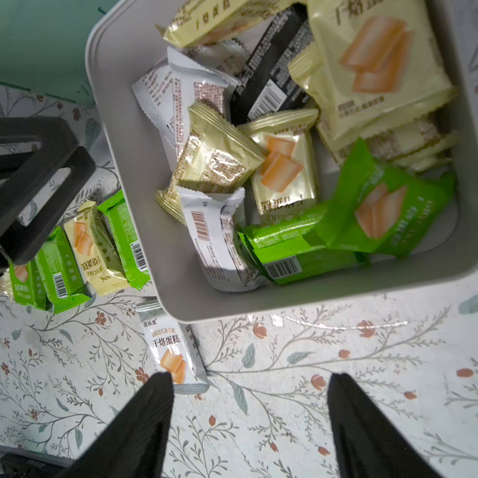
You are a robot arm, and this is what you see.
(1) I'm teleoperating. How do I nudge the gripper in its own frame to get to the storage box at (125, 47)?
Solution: left 3.5 inches, then up 4.4 inches, then forward 6.1 inches
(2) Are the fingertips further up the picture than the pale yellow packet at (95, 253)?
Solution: no
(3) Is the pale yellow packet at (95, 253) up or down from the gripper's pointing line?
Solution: down
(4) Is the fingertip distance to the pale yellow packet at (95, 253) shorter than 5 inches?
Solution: no
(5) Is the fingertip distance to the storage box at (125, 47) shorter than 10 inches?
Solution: yes
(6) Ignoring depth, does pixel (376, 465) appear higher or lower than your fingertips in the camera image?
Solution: lower
